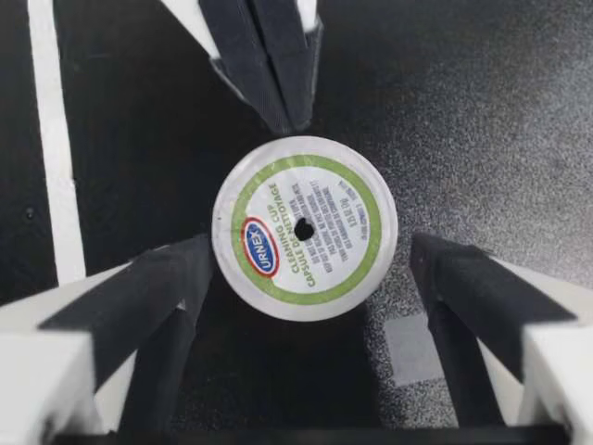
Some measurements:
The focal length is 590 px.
(1) Please give distance of the capsule seen at column 305, row 227 from point column 244, row 190. Answer in m. Round it. Leave out the unit.
Solution: 0.02
(2) Tell me the distance between the camera and the capsule seen at column 305, row 227. Answer in m. Round it. Leave out the unit.
Solution: 0.16
(3) What is the distance between point column 390, row 278 and point column 33, row 158, measured point to point? Answer in m. Round it. Leave out the unit.
Solution: 0.12
(4) what depth is point column 410, row 336 at
Answer in m. Round it. Leave out the unit.
Solution: 0.19
(5) I need to know which is nearer the camera, point column 33, row 158 or point column 263, row 273.
Solution: point column 263, row 273
